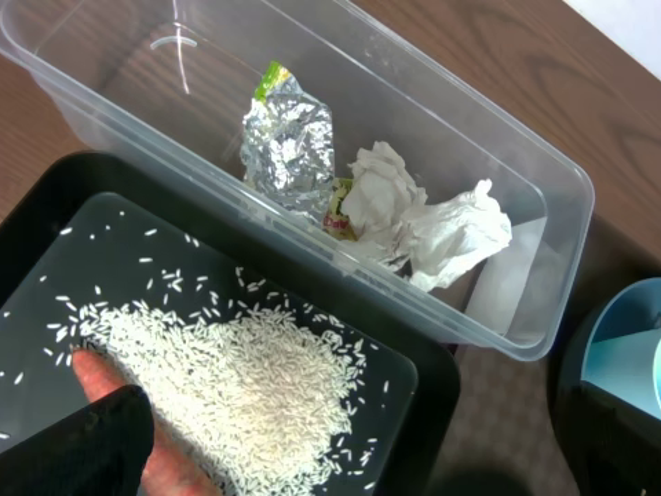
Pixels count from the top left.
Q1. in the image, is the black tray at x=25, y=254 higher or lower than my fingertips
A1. Higher.

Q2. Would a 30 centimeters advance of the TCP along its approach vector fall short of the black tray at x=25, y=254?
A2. No.

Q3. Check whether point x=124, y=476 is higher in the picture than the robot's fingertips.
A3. No.

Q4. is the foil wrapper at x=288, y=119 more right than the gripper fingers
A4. No.

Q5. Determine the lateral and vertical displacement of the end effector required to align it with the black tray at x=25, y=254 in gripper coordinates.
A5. 18.0 centimeters to the left, 3.8 centimeters down.

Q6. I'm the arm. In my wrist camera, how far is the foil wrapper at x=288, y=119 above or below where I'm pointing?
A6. 2.1 centimeters up.

